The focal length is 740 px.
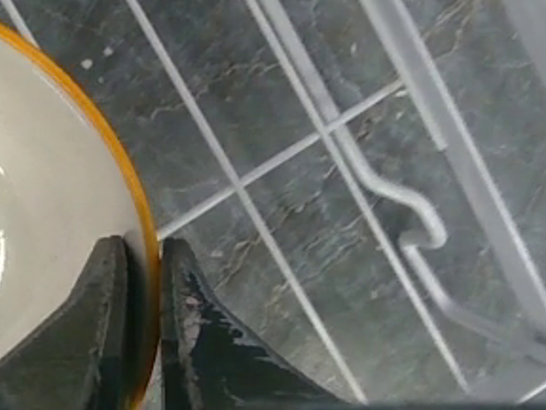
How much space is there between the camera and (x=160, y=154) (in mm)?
228

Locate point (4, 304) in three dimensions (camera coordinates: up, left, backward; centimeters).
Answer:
(-2.1, 5.6, -15.1)

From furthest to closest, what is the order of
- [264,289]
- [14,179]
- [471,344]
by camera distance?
[471,344], [264,289], [14,179]

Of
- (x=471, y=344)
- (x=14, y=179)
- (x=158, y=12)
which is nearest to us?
(x=14, y=179)

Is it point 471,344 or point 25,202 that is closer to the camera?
point 25,202

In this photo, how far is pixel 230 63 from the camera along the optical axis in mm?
231

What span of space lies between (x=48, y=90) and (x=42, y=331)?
0.166 ft

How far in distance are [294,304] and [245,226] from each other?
0.031m

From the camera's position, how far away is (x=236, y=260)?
24.0 cm

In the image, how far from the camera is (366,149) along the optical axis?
0.813ft

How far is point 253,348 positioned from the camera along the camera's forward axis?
92 mm

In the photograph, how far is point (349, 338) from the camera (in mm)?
255

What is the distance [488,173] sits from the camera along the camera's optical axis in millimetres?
261

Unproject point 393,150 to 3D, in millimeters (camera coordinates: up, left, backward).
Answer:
(18, -39, -250)

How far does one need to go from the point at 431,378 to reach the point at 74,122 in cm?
17.8

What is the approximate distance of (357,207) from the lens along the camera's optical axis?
9.83 inches

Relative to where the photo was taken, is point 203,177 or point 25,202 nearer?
point 25,202

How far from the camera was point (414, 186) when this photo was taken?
0.835ft

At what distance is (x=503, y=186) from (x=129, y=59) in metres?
0.133

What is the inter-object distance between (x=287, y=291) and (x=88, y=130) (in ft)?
0.426

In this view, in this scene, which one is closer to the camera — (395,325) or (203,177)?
(203,177)

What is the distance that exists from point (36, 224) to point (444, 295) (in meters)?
0.158

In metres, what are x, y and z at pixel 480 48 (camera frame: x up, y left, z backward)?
(0.052, -0.068, -0.254)
